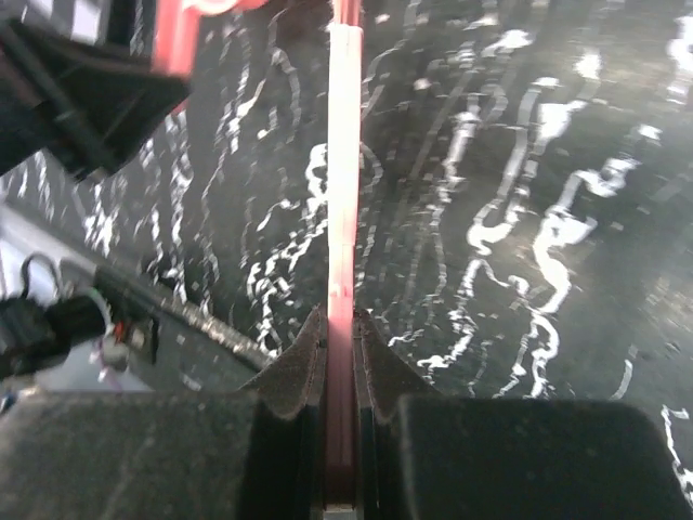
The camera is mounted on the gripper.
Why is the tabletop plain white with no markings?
It isn't plain white; the surface is dark with pale, wavy vein-like streaks.
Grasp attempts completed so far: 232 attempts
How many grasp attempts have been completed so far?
232 attempts
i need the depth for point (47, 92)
It's about 21.6 cm away.
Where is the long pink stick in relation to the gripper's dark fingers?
The lower part of the pink stick is between the gripper's two dark fingers.
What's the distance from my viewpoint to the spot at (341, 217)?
The camera is 12.7 cm from the spot at (341, 217).
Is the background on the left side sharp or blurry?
Rather blurry
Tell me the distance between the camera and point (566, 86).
Maybe 22.2 cm.
